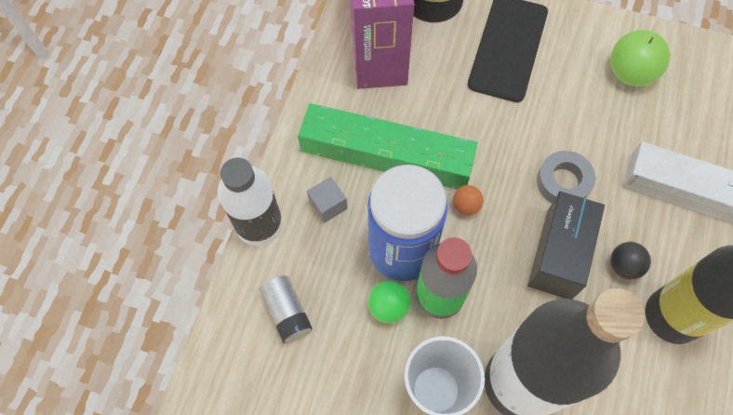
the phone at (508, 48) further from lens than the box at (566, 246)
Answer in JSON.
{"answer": true}
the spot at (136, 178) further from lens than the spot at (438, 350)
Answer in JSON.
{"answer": true}
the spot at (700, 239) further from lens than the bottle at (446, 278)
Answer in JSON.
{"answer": true}
